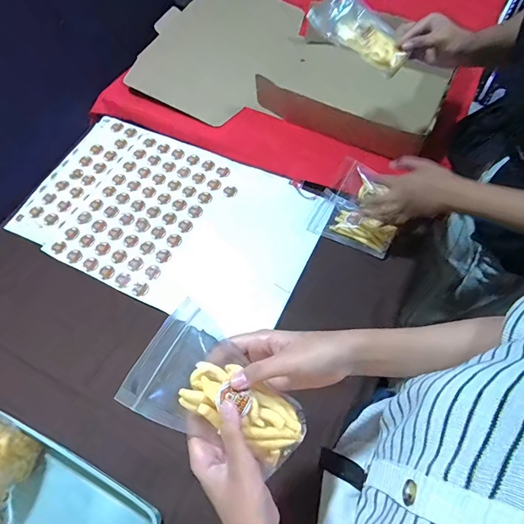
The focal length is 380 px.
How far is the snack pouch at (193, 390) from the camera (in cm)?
34.0
